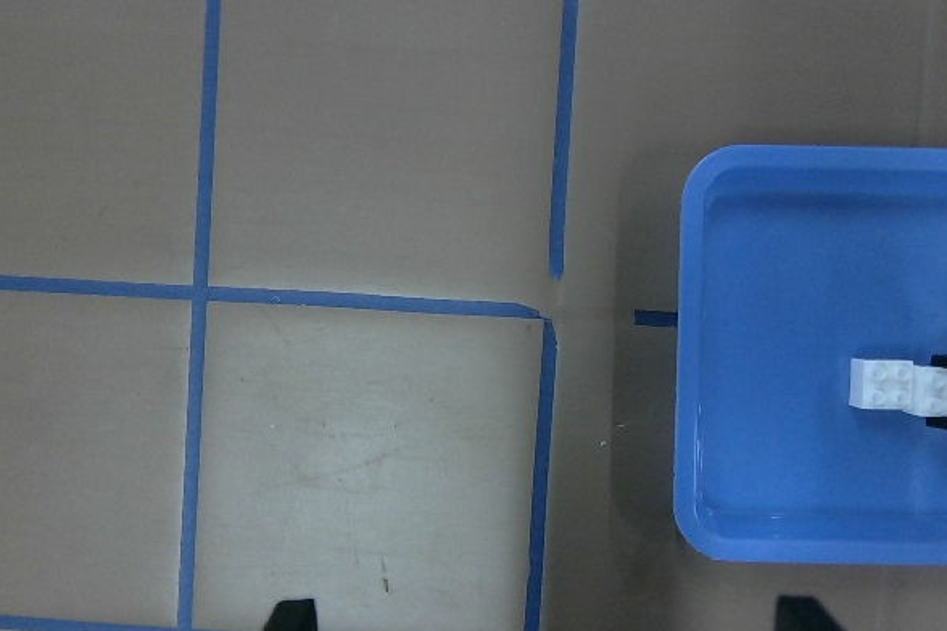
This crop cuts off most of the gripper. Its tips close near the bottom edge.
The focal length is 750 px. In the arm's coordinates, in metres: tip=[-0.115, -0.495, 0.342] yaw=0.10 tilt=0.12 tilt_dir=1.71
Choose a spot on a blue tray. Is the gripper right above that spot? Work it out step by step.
Blue tray: at (827, 255)
Spot straight below the gripper: (518, 424)
Gap right in the picture: about 0.210 m
Gap up in the picture: about 0.111 m
Picture right, in the arm's axes = (cos(yaw), sin(yaw)) = (cos(0.10), sin(0.10)) = (0.995, 0.100)
Picture up, in the arm's axes = (-sin(yaw), cos(yaw)) = (-0.100, 0.995)
Move = gap right * picture right + gap up * picture up = 0.210 * (0.995, 0.100) + 0.111 * (-0.100, 0.995) = (0.198, 0.131) m
Goal = tip + move = (-0.115, -0.495) + (0.198, 0.131) = (0.083, -0.364) m
Distance to move = sqrt(0.198^2 + 0.131^2) = 0.237 m
Lined up (within 0.02 m)? 0.237 >= 0.02, so no
